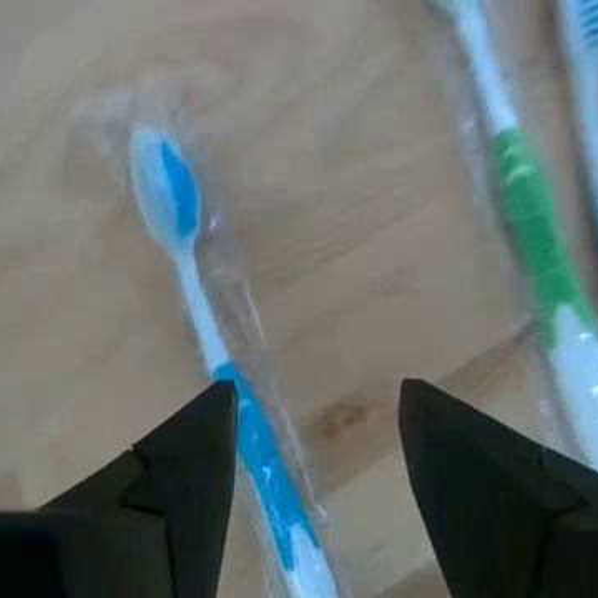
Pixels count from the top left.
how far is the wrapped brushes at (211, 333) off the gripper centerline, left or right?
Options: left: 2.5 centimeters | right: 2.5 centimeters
left: 2.5 centimeters
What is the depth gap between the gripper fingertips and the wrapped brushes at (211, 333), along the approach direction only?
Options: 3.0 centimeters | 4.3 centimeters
4.3 centimeters
